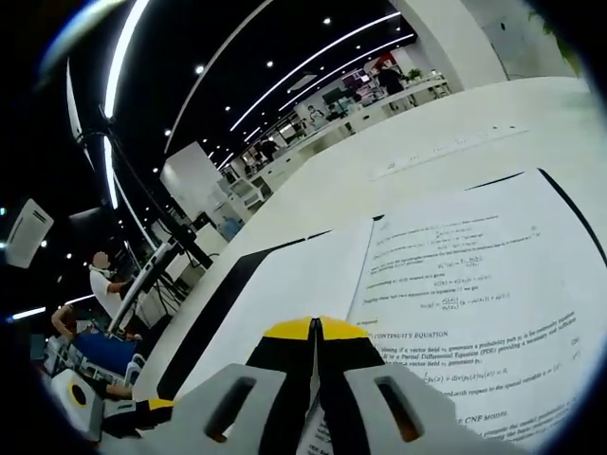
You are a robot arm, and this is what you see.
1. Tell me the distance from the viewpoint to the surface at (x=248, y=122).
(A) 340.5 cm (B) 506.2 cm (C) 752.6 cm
(B)
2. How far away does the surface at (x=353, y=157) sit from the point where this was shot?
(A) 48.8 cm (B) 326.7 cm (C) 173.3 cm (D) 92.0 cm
(A)
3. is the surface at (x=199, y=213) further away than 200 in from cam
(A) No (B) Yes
(A)
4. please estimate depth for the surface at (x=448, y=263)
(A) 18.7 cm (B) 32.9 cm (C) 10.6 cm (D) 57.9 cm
(C)
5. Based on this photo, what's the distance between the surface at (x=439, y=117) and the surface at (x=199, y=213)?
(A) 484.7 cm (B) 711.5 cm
(A)
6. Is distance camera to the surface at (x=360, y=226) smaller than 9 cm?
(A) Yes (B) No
(B)
